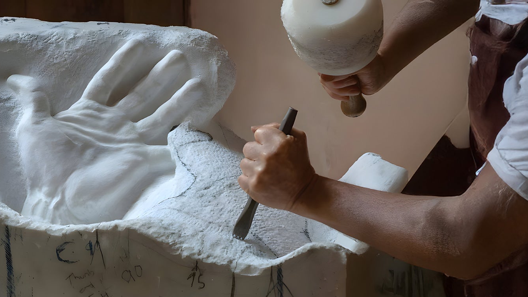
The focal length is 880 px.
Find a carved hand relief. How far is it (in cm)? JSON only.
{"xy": [106, 139], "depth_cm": 102.6}
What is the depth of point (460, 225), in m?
0.695
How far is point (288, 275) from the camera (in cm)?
81.5
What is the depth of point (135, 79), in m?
1.108
